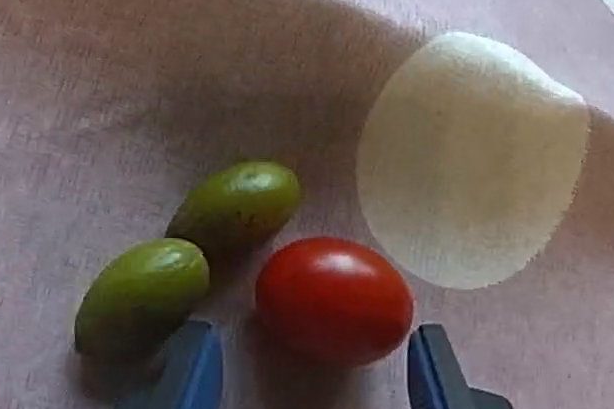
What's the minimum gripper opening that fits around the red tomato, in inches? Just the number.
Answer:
1.3
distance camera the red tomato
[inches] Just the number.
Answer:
4.6
